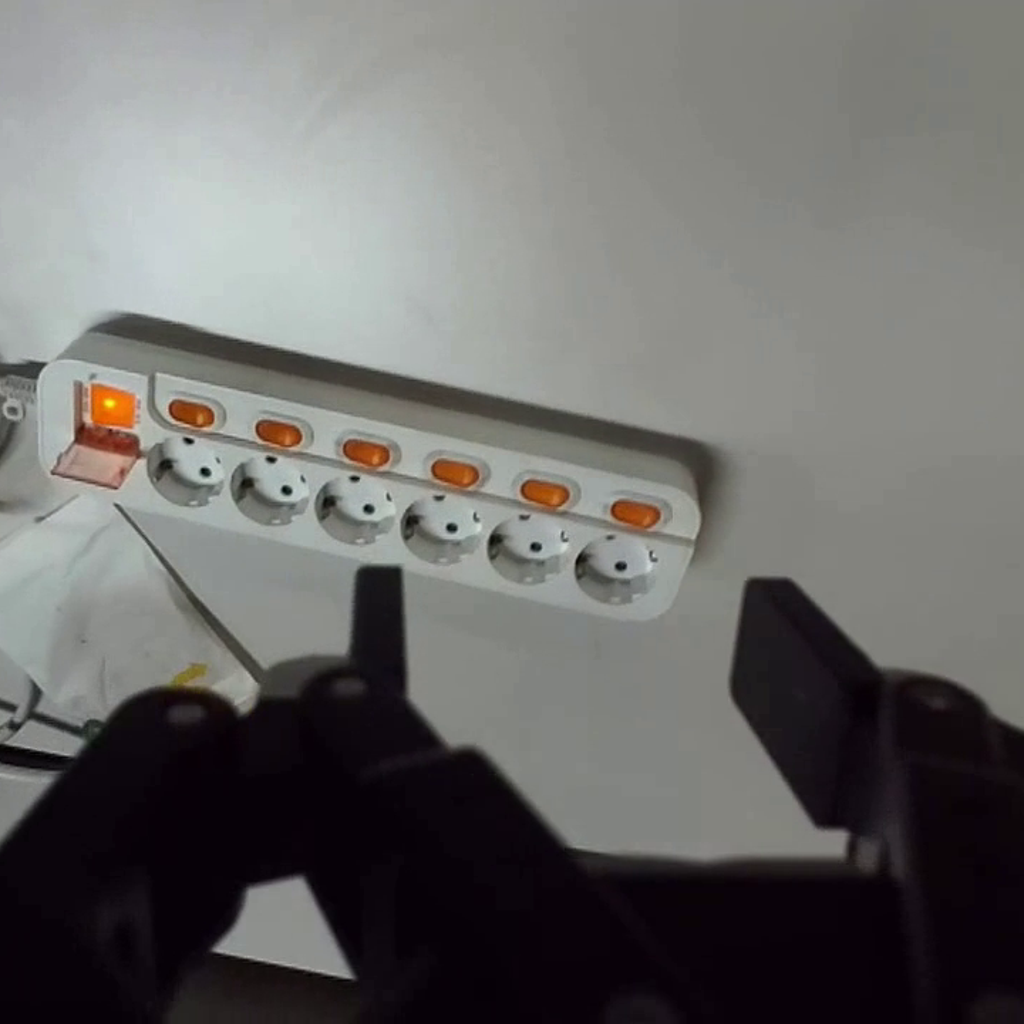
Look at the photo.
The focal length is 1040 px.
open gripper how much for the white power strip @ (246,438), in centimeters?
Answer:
Around 8.9 cm across.
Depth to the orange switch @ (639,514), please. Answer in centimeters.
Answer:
The orange switch @ (639,514) sits about 47.4 cm away.
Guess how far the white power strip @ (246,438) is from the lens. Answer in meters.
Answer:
Maybe 0.492 m.
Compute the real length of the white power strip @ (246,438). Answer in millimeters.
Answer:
About 314 mm, I think.
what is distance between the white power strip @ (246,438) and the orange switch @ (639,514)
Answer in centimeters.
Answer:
Roughly 18.5 cm in a straight line.
